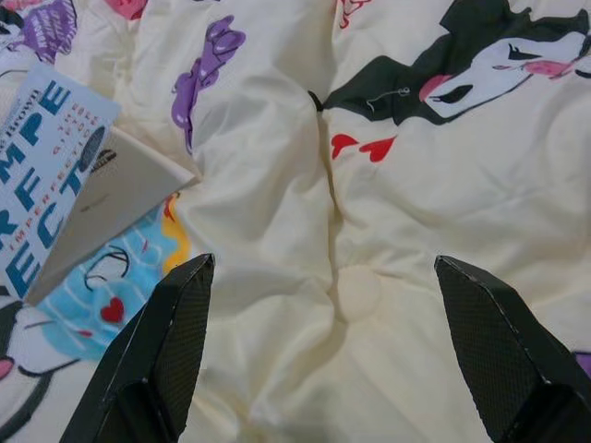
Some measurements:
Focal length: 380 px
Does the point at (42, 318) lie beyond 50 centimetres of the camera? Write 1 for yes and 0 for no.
0
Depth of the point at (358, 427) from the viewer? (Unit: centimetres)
15.2 centimetres
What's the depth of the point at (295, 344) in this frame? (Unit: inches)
7.1 inches
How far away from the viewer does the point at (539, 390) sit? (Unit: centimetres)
6.6 centimetres
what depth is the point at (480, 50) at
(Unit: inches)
11.7 inches
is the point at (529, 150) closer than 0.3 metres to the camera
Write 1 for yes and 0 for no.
1
